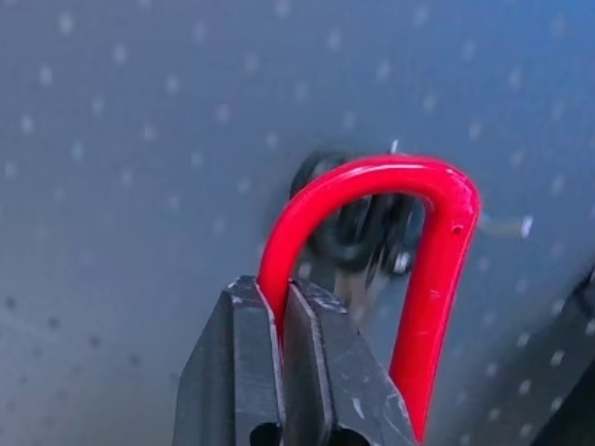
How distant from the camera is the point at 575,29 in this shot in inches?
9.48

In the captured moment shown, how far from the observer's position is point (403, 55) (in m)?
0.241

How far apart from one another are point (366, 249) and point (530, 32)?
0.349 feet

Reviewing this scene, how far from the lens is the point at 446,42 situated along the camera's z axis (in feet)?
0.788

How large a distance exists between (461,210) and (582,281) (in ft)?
0.701

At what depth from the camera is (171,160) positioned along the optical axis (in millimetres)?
255

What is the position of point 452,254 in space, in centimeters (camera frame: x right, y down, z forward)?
(2.9, 0.6, 11.1)

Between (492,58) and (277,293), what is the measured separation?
17.1 centimetres

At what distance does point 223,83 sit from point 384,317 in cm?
14.2

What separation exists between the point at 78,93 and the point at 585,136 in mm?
218

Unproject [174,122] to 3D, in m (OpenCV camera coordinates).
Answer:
(-0.054, -0.044, 0.249)

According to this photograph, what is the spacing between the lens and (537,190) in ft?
0.884

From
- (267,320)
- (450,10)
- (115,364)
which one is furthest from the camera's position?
(115,364)

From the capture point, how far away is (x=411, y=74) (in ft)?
0.803

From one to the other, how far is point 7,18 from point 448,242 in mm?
206

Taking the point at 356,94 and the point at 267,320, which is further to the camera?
the point at 356,94

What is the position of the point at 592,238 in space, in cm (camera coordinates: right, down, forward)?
(13.7, 0.8, 28.1)

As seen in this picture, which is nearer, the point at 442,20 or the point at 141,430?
the point at 442,20

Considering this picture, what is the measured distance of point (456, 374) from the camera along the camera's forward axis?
315mm

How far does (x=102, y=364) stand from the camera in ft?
0.998

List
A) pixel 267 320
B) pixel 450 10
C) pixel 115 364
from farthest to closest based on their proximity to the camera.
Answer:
pixel 115 364, pixel 450 10, pixel 267 320

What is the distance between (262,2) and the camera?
0.230 meters

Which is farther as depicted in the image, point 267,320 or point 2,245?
point 2,245
